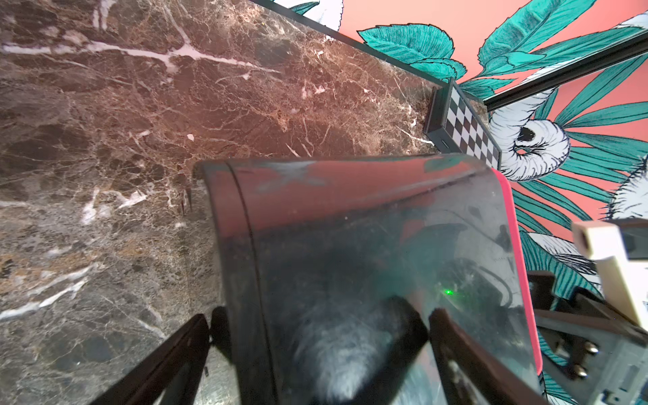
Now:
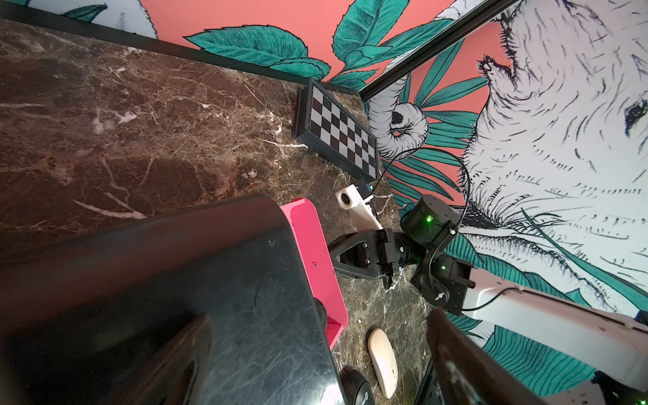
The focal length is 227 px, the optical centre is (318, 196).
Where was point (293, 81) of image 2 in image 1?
[430, 80]
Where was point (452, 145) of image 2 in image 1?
[601, 176]
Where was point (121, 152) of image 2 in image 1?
[313, 116]
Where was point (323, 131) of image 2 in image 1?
[455, 131]
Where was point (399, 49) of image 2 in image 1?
[553, 58]
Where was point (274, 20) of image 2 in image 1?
[438, 19]
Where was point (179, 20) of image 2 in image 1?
[362, 16]
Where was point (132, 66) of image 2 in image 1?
[326, 51]
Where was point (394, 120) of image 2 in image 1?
[521, 137]
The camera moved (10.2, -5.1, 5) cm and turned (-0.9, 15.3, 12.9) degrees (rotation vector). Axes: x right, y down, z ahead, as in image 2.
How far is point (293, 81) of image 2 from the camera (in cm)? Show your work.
Match in image 1: (430, 80)
Lens distortion: small, but non-square pixels can throw off triangulation
Depth by eye ≈ 50.2 cm
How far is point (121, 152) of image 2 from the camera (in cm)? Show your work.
Match in image 1: (313, 116)
Lens distortion: small
With the camera's turn undone = (313, 116) rotated by (0.9, -15.3, -12.9) degrees = (231, 118)
Shift in x = 231 − 121 = 110 px
Pixels from centre = 231 − 318 = -87 px
Depth = (focal length × move right − pixels from centre × move ahead) / shift = (227 × 10.2 − (-87) × 5) / 110 = (2315.4 − (-435)) / 110 = 2750.4 / 110 = 25.0 cm
